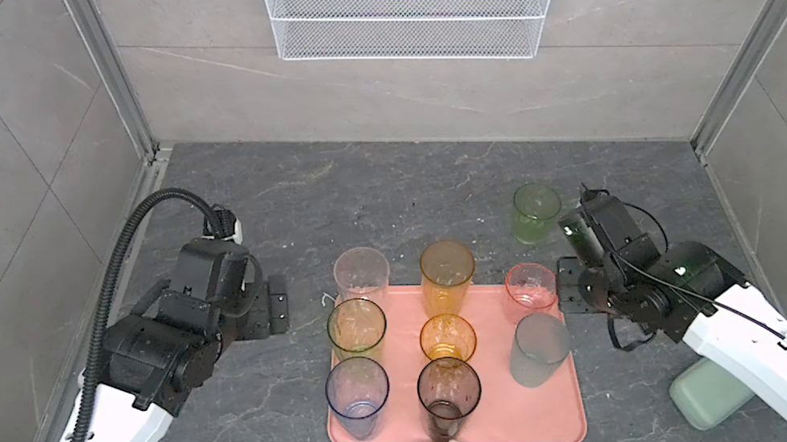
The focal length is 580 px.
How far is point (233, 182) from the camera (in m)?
1.173
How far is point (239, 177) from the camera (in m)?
1.183
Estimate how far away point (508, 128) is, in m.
1.251
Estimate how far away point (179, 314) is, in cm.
53.2
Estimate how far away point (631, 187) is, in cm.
117.0
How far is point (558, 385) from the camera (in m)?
0.896
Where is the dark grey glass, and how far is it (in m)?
(446, 400), 0.866 m
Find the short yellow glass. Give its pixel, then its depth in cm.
(444, 334), 91.0 cm
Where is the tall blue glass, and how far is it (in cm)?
(359, 399), 85.7 cm
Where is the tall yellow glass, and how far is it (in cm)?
(445, 282), 85.4 cm
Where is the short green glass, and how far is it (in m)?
(531, 221), 1.015 m
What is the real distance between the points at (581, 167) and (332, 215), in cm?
52.0
